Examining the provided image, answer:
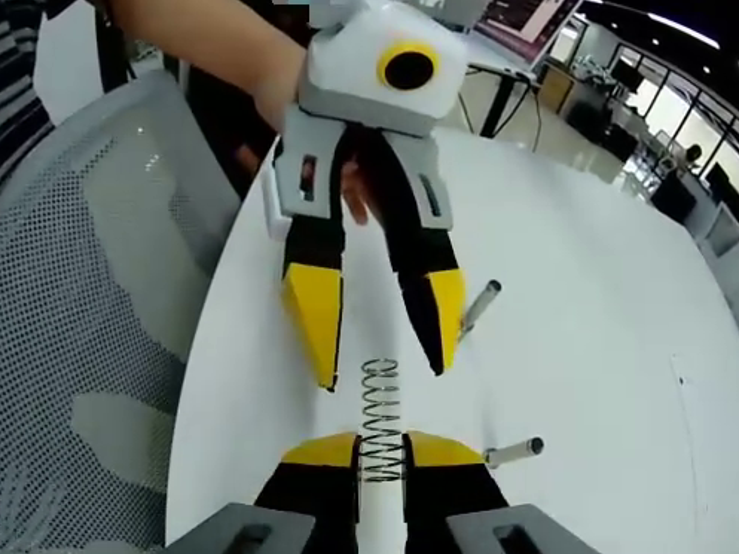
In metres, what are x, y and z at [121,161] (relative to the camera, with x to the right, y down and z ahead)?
(-0.187, -0.092, 0.172)

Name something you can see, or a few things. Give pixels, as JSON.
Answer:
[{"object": "spring", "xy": [379, 394]}]

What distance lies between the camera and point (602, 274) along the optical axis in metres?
0.36

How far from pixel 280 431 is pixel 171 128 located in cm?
26.3

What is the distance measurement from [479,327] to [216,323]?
222 mm

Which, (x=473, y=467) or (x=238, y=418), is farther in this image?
(x=238, y=418)

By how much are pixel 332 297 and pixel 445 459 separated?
0.235 ft

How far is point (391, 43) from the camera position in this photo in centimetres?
10.6

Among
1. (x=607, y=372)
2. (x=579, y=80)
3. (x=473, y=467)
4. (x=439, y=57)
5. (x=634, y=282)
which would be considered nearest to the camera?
(x=473, y=467)

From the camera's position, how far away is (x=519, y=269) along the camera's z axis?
1.055ft

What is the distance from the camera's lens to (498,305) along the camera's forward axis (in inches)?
11.16

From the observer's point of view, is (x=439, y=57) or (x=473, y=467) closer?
(x=473, y=467)

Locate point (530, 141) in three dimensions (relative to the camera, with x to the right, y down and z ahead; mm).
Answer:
(1670, -1449, 2792)

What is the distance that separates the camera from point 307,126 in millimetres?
139

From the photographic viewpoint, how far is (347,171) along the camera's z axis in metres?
0.18

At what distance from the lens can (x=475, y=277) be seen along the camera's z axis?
301 millimetres

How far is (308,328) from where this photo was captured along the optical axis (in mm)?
114

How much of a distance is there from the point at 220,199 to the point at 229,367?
0.18m
